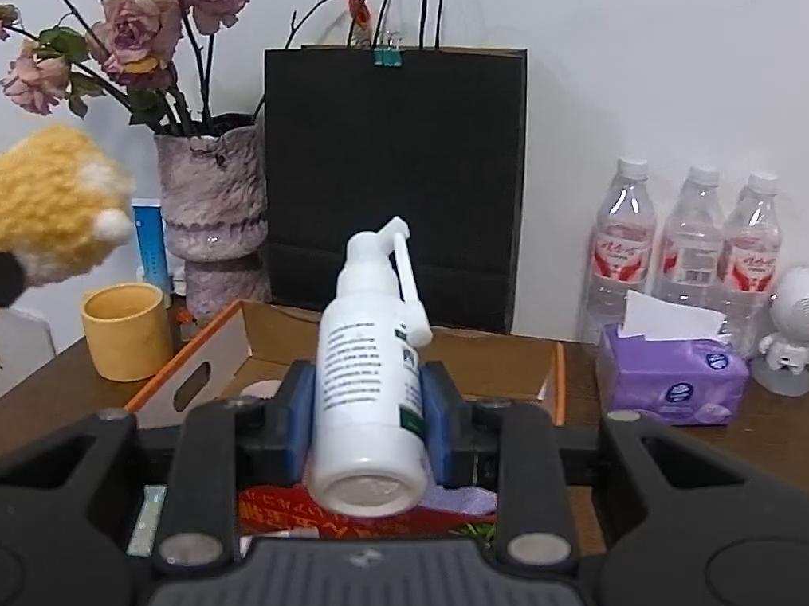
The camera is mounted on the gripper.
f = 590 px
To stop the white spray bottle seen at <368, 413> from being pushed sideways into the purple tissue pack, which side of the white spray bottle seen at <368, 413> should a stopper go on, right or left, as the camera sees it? Right
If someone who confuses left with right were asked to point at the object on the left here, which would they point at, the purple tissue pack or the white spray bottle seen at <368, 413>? The purple tissue pack
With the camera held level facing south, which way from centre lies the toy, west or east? East
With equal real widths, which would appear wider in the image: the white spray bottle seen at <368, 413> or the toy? The white spray bottle
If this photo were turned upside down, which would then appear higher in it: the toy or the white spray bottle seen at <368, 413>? The white spray bottle
